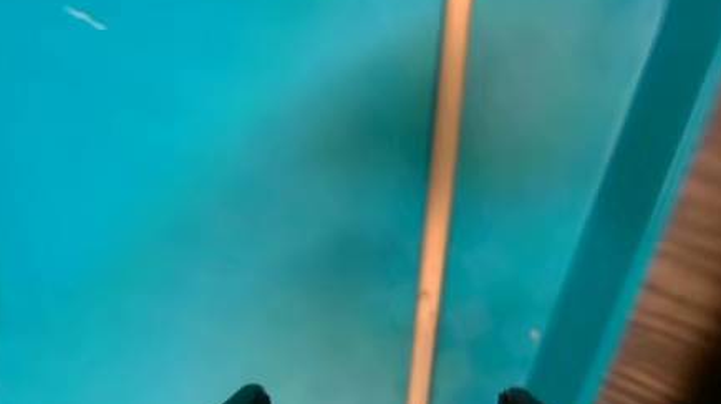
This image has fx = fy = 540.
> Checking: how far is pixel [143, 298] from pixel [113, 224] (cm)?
2.4 cm.
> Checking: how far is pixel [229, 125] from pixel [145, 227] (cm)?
4.0 cm.
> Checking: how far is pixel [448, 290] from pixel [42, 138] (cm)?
12.5 cm.
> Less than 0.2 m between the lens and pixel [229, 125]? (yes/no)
Yes.
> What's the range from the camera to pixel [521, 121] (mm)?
146 mm.
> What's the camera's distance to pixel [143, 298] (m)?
0.163 m.
